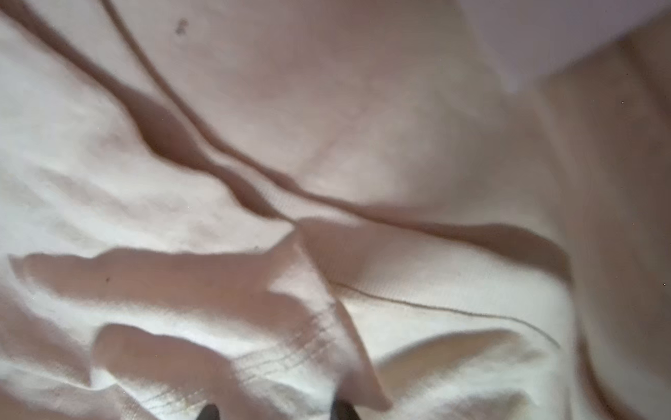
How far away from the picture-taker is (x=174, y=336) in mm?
113

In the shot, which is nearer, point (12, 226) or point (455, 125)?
point (455, 125)

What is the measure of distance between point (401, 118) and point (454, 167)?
0.052ft

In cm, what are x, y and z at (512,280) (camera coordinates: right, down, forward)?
(4.3, 1.7, 9.5)

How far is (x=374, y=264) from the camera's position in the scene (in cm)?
9.8

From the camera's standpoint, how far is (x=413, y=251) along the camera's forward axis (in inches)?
3.69

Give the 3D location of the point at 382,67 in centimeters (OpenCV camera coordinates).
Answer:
(0.8, -2.5, 7.0)

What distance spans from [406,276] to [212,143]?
0.061 metres

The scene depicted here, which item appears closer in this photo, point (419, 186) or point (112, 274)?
point (419, 186)

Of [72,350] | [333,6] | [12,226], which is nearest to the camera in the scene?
[333,6]

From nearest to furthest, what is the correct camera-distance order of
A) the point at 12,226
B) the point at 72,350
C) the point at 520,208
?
the point at 520,208
the point at 12,226
the point at 72,350

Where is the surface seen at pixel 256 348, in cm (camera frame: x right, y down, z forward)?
(-2.4, 3.9, 10.1)

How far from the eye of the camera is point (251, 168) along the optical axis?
0.086 m

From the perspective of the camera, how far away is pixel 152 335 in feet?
0.379

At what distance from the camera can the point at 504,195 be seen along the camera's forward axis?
0.083 m

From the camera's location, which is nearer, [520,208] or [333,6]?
[333,6]

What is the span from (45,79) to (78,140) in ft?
0.049

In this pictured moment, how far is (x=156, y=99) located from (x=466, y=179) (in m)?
0.072

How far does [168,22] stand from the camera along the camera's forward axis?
0.068m

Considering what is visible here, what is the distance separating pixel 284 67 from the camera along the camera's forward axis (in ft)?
0.234

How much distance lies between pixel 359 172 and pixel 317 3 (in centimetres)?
3.4

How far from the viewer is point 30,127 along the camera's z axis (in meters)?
0.084

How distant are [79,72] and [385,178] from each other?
7.6 centimetres
